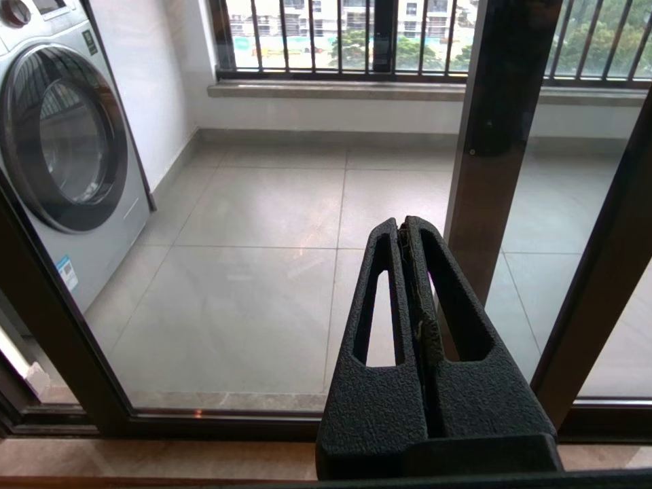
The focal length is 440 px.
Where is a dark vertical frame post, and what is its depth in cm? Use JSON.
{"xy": [515, 29], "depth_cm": 48.4}
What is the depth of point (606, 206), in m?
0.62
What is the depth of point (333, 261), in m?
0.70
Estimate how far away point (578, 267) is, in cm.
69.7
